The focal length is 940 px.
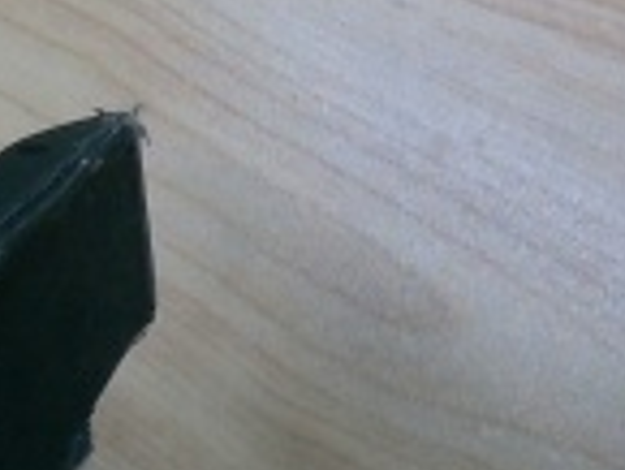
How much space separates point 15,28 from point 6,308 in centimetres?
9.3

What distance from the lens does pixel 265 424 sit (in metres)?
0.119

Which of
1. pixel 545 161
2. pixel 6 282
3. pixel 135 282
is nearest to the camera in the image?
pixel 6 282

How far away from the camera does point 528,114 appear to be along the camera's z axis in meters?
0.132

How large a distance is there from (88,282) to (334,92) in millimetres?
64

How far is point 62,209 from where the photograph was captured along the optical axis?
81 millimetres

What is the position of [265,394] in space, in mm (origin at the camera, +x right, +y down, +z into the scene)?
(-5, 19, 121)

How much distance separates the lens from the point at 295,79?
14.1 centimetres

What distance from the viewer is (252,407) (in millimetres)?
121

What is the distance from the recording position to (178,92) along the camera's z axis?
0.144 metres

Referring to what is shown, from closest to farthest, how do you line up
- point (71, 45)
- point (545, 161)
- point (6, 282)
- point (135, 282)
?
point (6, 282), point (135, 282), point (545, 161), point (71, 45)

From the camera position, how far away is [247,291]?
12.8 cm

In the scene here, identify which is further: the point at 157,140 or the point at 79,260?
the point at 157,140

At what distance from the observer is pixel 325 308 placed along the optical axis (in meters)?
0.124

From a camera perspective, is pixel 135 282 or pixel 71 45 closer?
pixel 135 282

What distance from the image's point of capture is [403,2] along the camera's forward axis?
144mm

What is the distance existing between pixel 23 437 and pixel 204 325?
0.051 meters

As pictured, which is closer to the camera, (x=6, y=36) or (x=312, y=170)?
(x=312, y=170)

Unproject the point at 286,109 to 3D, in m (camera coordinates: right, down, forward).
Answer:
(-0.003, -0.019, 0.139)

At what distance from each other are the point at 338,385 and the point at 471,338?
0.058ft

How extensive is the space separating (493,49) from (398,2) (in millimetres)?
18

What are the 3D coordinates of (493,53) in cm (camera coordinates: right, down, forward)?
(2.7, -2.7, 13.7)

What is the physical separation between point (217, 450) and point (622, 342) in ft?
0.168
